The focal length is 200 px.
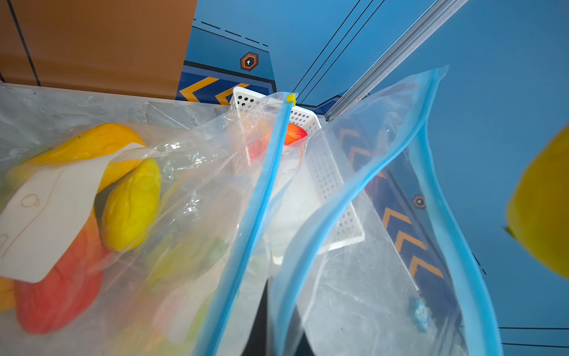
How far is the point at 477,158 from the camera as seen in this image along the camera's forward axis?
53.1 centimetres

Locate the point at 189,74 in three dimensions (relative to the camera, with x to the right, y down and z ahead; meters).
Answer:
(-0.187, -0.196, 0.418)

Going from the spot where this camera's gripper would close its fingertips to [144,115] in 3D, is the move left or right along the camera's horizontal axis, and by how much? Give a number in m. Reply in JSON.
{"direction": "left", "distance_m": 0.253}

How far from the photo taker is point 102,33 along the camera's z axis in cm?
29.8

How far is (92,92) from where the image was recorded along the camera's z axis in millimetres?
343

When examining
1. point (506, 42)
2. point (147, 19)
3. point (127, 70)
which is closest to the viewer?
point (147, 19)

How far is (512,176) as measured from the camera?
48.9cm

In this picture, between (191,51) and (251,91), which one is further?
(251,91)

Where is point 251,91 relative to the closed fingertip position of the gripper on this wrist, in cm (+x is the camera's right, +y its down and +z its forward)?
(-6.2, -22.6, 35.5)

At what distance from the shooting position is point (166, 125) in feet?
1.285

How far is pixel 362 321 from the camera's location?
0.422 meters

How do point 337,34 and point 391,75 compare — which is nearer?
point 337,34

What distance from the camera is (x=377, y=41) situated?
576mm

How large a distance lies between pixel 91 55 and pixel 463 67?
0.828m

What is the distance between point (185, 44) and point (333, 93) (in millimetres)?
510

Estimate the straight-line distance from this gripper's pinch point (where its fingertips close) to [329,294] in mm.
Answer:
381

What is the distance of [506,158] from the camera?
0.493 metres

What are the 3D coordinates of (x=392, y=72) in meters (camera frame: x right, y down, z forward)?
(0.375, -0.314, 0.655)

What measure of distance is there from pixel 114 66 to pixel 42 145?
0.160 m

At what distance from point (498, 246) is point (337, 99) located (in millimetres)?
614

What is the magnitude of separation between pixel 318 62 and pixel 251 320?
57.5 cm

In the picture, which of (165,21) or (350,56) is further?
(350,56)

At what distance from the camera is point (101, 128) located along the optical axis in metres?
0.241

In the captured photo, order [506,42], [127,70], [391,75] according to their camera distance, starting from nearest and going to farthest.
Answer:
[127,70] → [506,42] → [391,75]

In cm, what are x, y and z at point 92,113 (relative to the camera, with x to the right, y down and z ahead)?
(-30.6, -9.4, 32.6)

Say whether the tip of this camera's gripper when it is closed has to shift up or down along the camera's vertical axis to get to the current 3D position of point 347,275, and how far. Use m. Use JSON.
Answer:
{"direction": "down", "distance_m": 0.164}

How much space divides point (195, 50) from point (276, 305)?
437mm
